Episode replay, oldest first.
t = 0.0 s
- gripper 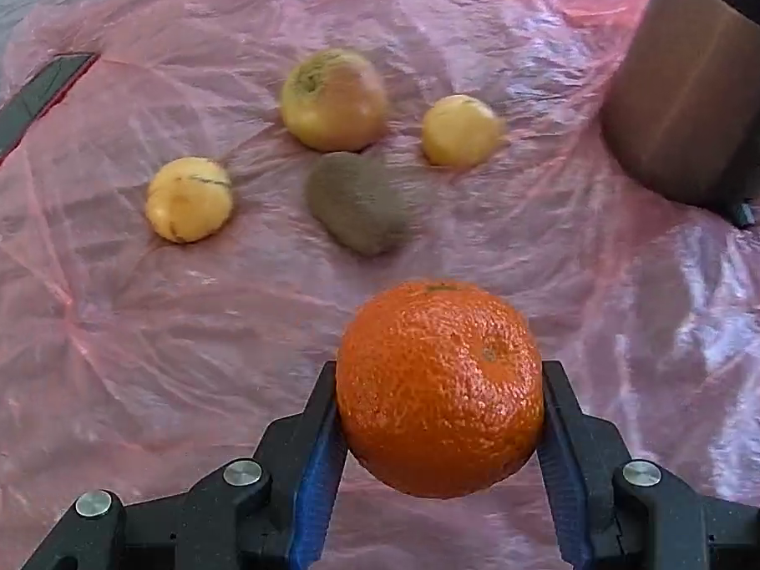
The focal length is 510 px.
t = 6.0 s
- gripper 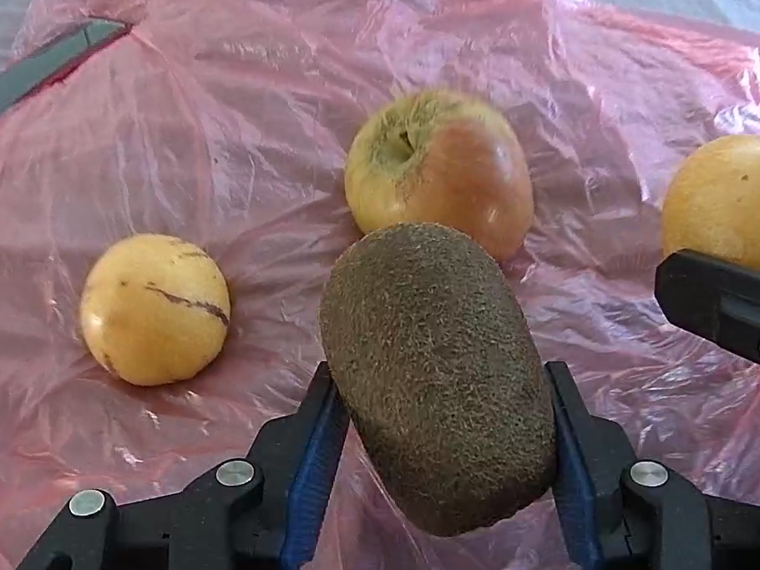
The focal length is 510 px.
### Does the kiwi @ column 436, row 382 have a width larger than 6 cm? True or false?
False.

